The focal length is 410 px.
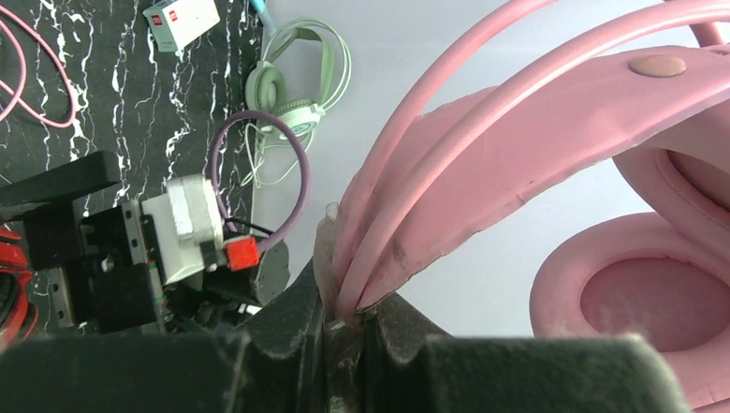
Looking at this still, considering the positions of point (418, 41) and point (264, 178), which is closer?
point (418, 41)

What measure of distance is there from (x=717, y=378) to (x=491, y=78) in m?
0.711

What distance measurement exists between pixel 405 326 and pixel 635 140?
6.2cm

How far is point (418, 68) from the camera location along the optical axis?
0.789m

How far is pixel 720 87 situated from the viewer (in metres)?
0.088

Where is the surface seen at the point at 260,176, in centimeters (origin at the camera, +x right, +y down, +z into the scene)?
(-22.5, -6.4, 86.5)

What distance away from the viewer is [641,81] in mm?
93

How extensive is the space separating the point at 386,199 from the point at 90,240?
10.67 inches

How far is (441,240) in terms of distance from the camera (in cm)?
8.8

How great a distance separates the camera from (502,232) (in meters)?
0.767

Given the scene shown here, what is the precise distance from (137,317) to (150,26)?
0.434m

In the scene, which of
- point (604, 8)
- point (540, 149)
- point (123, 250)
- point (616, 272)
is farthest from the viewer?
point (604, 8)

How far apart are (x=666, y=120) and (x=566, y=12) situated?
762mm

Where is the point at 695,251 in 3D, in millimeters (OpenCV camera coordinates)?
(113, 15, 141)

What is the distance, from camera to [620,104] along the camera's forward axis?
9.0cm

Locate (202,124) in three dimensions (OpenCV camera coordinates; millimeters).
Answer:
(-269, -136, 659)

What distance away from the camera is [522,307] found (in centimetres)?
77.5

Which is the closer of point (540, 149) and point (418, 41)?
point (540, 149)

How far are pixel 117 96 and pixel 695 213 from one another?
570 millimetres

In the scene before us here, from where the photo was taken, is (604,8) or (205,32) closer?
(205,32)

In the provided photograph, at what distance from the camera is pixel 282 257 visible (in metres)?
0.354

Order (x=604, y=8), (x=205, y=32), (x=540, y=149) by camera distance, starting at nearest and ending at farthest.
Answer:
(x=540, y=149) < (x=205, y=32) < (x=604, y=8)

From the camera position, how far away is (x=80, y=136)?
17.80 inches
